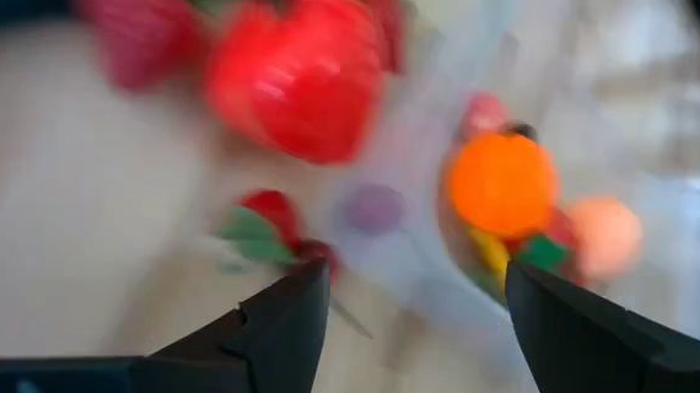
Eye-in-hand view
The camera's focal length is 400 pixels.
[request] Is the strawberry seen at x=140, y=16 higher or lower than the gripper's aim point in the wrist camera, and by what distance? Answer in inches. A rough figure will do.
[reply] up: 3in
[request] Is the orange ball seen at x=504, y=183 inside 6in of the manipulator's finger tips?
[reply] yes
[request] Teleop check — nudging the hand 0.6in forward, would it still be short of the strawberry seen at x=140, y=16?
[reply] yes
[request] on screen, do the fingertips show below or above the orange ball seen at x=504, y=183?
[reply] below
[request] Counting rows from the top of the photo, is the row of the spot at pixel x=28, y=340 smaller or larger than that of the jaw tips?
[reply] larger
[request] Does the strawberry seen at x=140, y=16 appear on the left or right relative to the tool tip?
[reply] left
